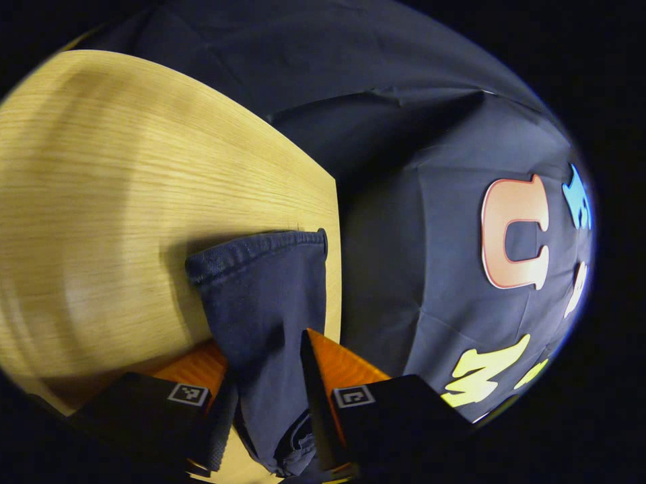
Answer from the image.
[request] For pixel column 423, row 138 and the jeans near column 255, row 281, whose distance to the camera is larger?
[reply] Pixel column 423, row 138.
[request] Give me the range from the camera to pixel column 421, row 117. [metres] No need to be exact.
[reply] 0.41 m.
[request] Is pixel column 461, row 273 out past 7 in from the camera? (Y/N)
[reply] Y.
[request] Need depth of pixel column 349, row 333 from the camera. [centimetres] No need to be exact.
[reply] 50 cm.
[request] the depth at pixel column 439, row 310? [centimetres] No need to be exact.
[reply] 43 cm.
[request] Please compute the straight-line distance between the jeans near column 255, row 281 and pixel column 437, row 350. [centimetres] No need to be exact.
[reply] 53 cm.
